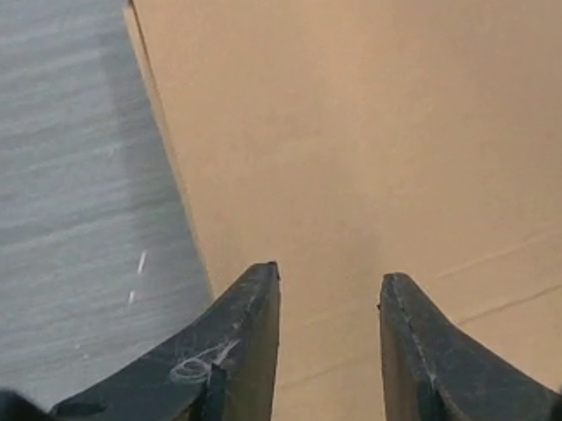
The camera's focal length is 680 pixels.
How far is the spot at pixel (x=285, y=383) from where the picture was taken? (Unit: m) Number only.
0.23
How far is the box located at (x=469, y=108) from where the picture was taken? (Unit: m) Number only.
0.28
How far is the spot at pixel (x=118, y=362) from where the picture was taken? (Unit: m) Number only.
0.34
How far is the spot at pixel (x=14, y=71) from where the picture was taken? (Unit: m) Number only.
0.36
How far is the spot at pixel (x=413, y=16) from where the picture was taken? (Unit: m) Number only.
0.29
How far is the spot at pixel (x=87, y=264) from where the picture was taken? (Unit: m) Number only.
0.35
